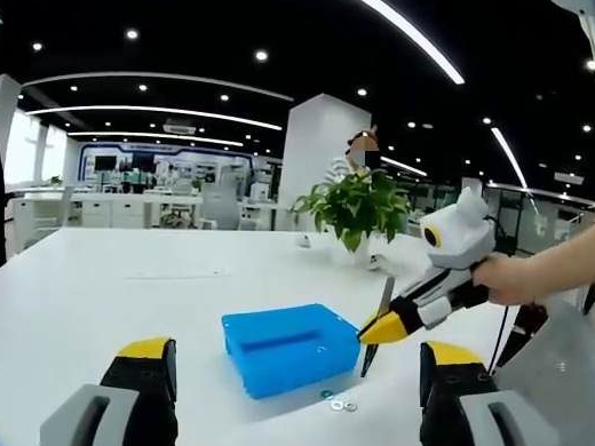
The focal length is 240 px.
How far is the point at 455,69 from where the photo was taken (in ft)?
5.47

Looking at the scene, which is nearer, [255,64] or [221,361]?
[221,361]

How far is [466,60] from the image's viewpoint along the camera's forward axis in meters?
1.63

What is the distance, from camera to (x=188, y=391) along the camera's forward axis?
20.5cm

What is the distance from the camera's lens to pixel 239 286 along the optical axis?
53.7 cm

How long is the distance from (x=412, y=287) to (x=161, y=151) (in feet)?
17.94

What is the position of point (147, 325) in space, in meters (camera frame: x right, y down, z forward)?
(-0.244, 0.164, 0.310)

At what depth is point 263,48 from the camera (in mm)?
2373

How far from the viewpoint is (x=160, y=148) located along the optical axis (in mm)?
4469

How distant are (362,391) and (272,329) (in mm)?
159

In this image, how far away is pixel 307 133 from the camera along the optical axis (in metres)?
3.39

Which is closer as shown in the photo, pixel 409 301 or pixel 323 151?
pixel 409 301

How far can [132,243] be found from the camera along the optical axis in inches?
28.40

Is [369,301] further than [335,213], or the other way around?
[335,213]

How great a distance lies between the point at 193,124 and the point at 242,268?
4.93 metres

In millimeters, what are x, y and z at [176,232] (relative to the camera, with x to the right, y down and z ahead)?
(-532, 41, 971)

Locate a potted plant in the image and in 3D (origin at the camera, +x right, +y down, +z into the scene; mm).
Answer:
[356, 208], at (173, -42, 694)

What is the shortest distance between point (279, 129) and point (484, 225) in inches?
204.66
